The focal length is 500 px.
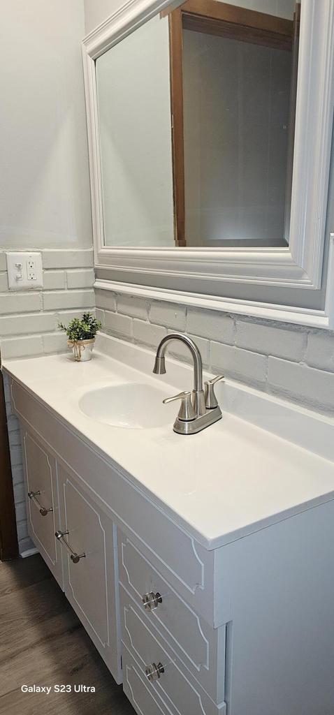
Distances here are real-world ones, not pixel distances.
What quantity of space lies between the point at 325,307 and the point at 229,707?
2.22 feet

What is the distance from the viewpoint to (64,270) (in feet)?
5.62

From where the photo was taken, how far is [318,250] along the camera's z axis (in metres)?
0.87

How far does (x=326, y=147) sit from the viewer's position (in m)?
0.82

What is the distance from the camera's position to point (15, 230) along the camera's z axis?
1.59 meters

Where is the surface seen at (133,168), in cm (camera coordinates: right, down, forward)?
(-10, -57, 151)

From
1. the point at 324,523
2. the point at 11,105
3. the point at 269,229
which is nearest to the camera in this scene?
the point at 324,523

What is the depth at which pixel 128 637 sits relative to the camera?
3.66 feet

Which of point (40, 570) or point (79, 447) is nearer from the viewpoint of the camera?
point (79, 447)

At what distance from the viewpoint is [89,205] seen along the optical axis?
5.63ft

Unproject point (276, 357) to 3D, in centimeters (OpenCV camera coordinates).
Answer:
(22, 0, 102)

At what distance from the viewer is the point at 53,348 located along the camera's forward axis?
175 centimetres

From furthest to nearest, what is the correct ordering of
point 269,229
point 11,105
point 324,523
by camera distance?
point 11,105 → point 269,229 → point 324,523

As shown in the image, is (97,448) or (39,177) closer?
(97,448)

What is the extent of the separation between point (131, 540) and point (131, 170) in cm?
108

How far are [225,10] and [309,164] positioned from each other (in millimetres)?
471

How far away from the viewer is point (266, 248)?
0.98m

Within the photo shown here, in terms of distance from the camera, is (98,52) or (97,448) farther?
(98,52)

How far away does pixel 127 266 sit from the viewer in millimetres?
1533

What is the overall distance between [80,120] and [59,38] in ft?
0.78

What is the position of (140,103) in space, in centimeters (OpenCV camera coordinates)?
(-8, -73, 143)

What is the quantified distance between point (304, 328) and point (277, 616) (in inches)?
19.7

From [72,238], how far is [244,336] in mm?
853
